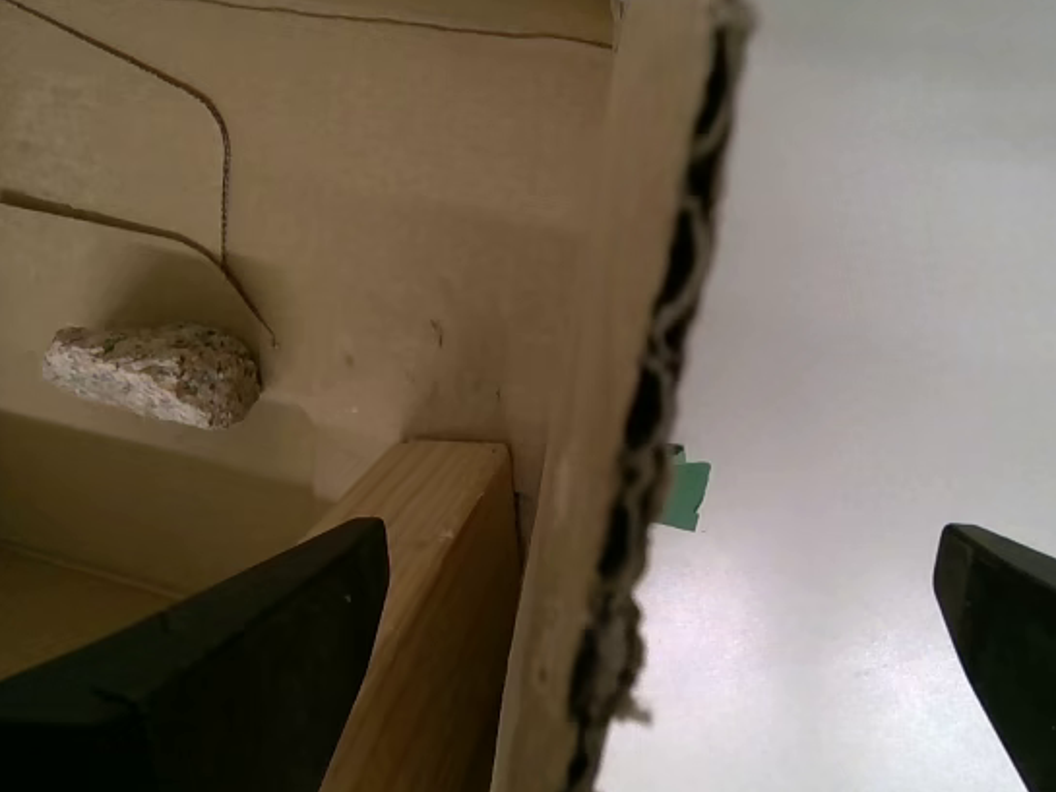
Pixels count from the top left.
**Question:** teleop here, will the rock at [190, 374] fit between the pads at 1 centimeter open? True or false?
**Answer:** false

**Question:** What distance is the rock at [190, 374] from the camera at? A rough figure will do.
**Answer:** approx. 8 inches

